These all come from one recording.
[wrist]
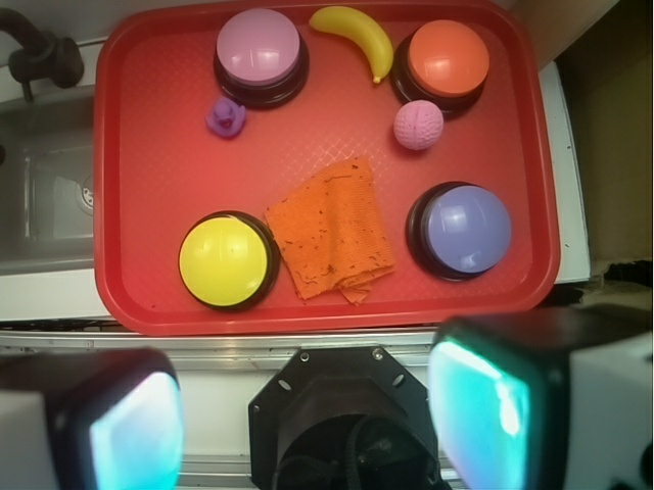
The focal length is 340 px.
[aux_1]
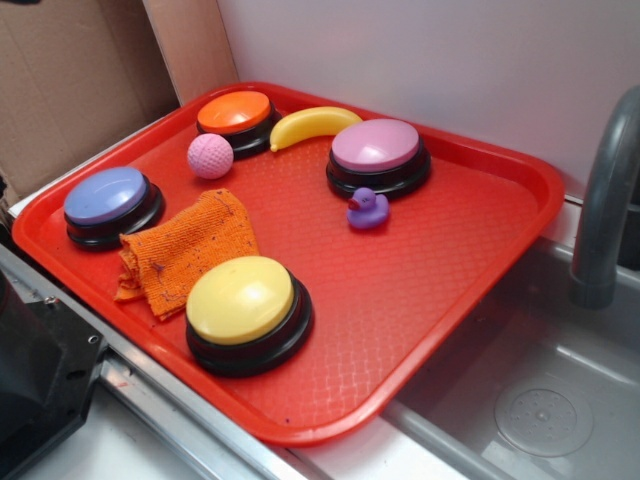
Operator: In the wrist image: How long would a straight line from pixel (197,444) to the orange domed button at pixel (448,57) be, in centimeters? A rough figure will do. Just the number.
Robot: 40
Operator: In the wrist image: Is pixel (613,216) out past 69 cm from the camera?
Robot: No
